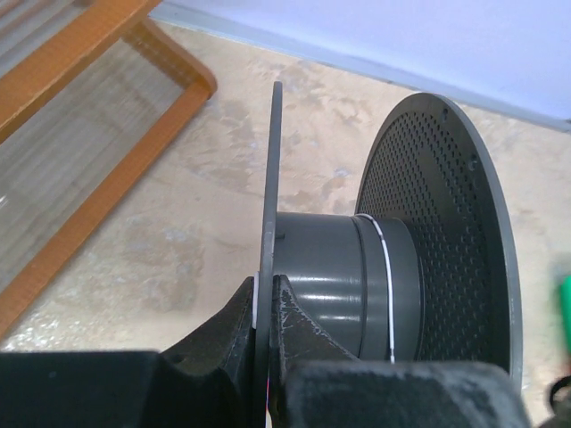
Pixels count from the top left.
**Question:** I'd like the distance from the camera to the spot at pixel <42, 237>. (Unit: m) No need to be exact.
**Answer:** 0.31

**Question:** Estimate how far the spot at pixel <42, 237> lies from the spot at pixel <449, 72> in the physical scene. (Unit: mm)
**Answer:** 558

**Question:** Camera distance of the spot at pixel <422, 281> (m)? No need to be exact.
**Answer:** 0.15

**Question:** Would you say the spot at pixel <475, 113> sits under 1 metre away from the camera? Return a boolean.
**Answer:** true

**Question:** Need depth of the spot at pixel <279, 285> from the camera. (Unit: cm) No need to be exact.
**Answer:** 13

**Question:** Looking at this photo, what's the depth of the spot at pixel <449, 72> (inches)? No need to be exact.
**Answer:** 22

